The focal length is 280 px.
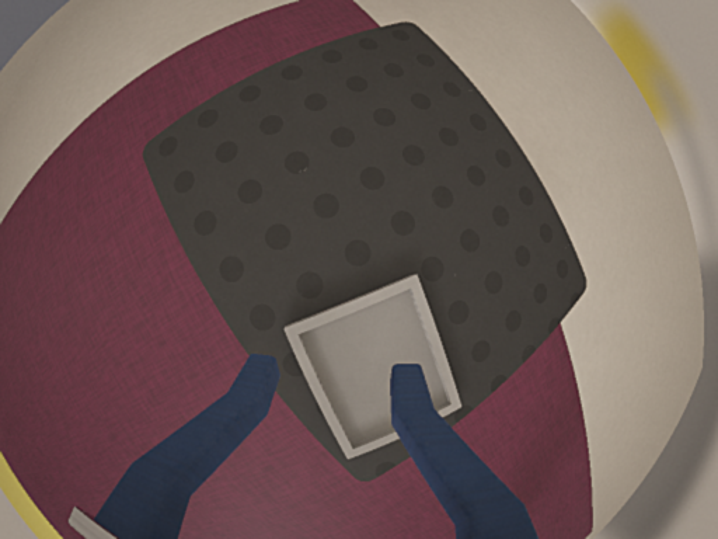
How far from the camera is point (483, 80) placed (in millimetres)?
1293

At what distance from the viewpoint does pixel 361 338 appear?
18.9 cm

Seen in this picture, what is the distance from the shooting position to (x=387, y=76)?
205mm

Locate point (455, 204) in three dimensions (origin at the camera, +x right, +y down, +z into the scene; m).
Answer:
(0.075, -0.051, 0.207)

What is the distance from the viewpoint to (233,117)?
18.5cm

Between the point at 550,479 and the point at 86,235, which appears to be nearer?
the point at 86,235

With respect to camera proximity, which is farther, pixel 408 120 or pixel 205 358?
pixel 408 120

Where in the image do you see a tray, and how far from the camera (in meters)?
(363, 358), 0.189 meters

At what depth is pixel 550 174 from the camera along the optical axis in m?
1.327

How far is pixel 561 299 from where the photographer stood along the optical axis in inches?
8.70

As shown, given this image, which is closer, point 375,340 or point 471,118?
point 375,340

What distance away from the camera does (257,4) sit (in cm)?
111.8

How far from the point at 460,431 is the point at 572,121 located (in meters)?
2.232

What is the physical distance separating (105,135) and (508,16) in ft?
8.998

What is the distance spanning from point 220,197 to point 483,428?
0.286m

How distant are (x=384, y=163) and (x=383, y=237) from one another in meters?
0.057

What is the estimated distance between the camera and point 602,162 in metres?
1.436

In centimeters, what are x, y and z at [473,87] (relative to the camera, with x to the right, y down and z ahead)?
(11.1, -17.6, 21.7)
